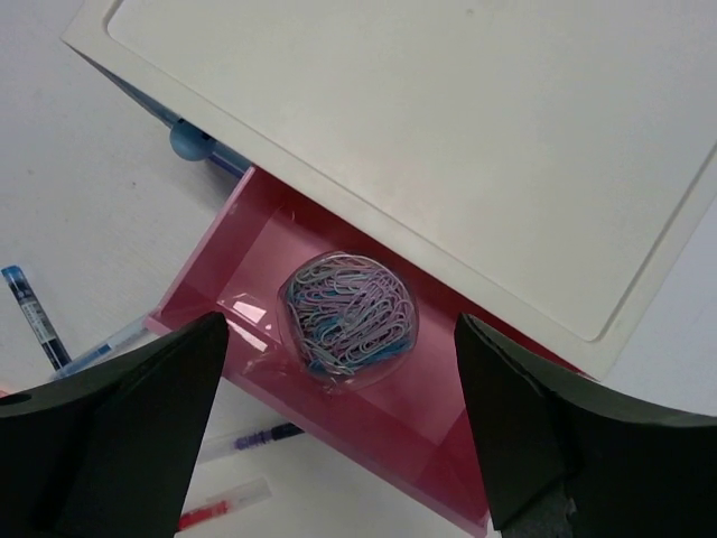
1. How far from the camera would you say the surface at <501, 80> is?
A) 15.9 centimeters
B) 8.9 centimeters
A) 15.9 centimeters
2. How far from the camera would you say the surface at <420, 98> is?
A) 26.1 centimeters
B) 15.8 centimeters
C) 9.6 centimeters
B) 15.8 centimeters
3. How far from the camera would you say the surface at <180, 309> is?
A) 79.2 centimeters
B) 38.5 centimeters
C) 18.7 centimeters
C) 18.7 centimeters
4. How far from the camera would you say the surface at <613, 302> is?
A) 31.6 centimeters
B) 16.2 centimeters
B) 16.2 centimeters
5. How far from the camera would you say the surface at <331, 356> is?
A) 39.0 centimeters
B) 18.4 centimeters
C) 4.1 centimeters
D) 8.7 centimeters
B) 18.4 centimeters
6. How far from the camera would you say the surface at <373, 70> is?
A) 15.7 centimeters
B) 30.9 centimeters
A) 15.7 centimeters
